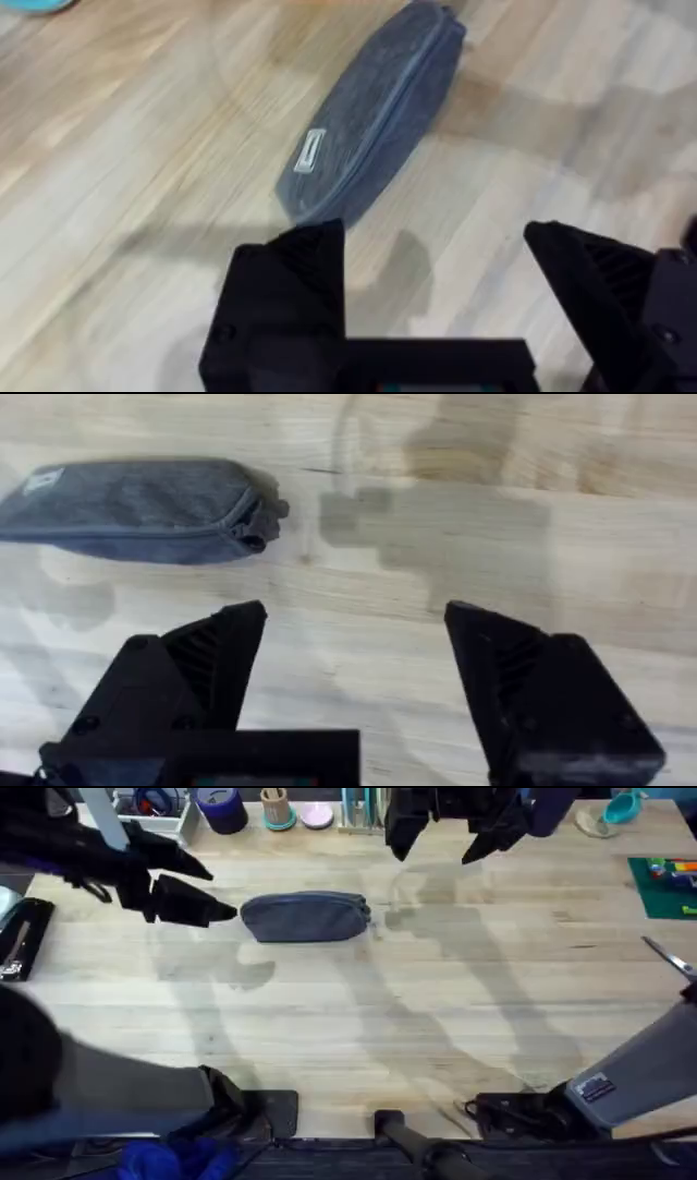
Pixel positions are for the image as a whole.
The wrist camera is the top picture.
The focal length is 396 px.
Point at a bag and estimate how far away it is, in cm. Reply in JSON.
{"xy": [371, 109], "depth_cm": 29.7}
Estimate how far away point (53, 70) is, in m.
0.326
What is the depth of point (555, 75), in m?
0.446
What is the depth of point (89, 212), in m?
0.318
